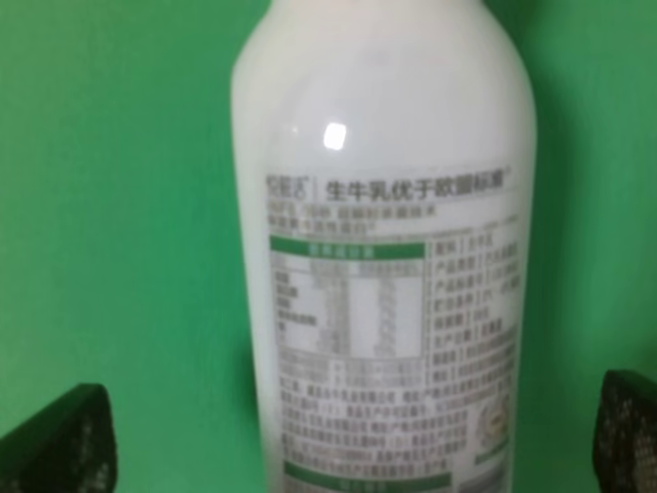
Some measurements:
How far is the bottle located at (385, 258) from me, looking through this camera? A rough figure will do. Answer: about 10 centimeters
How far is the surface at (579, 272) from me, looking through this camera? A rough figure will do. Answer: about 16 centimeters
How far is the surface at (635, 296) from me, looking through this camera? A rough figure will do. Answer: about 16 centimeters
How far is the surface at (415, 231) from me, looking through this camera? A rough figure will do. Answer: about 10 centimeters
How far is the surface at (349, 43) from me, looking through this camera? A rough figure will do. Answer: about 10 centimeters
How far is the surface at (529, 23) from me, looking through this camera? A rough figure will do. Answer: about 15 centimeters
